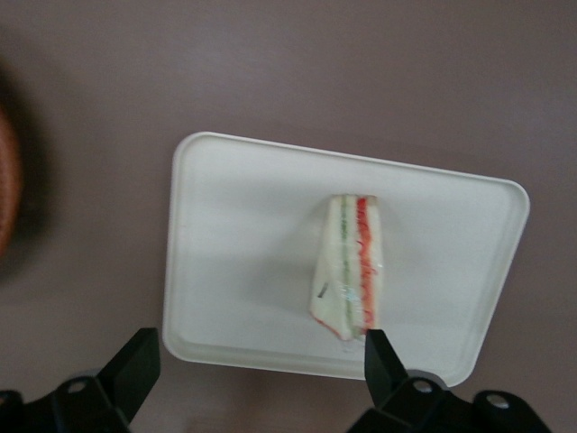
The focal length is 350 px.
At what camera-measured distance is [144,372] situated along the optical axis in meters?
0.133

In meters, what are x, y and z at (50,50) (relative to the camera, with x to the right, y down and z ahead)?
(-0.224, -0.160, 0.325)

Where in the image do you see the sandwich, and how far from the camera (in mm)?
(351, 267), 312 mm

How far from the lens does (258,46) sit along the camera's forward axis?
332 mm

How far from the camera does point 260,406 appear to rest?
0.446 meters

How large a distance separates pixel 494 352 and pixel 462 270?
0.127 meters

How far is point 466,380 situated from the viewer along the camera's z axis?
446 millimetres

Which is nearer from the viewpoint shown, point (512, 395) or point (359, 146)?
point (512, 395)

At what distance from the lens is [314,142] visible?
358 mm

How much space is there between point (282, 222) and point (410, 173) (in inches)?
5.72

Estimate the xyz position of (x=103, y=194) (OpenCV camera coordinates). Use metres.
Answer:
(-0.196, -0.028, 0.363)

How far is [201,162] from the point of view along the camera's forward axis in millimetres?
357

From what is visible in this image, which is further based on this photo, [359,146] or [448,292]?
[448,292]

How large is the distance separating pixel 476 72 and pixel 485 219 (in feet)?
0.507

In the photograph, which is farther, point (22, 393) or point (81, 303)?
point (22, 393)

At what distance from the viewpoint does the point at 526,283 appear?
411 mm

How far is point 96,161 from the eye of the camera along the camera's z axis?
354mm

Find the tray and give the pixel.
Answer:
[243, 234]

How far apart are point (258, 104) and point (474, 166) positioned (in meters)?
0.236
